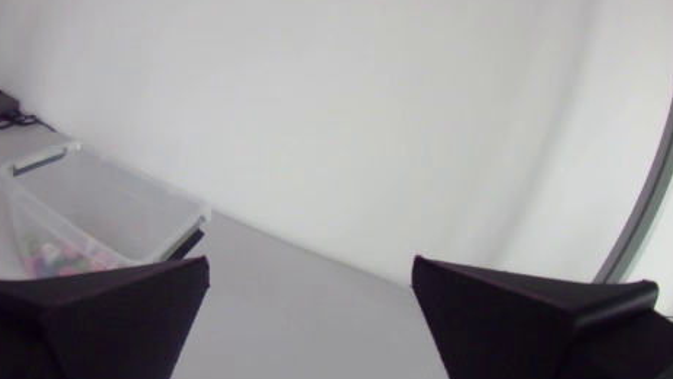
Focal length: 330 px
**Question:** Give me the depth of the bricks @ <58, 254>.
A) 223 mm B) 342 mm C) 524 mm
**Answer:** B

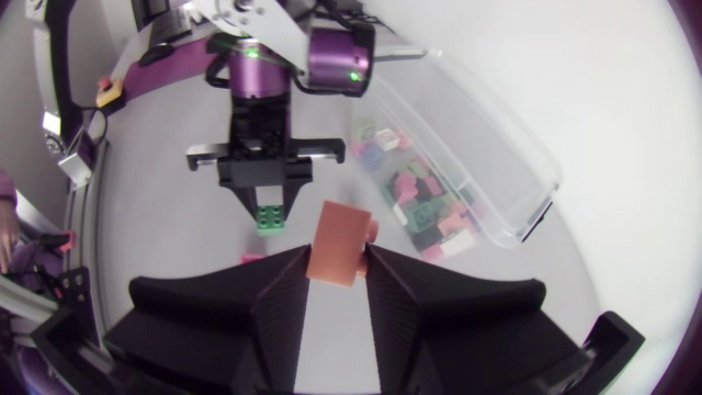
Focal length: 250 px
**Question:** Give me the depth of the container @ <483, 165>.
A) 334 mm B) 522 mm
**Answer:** A

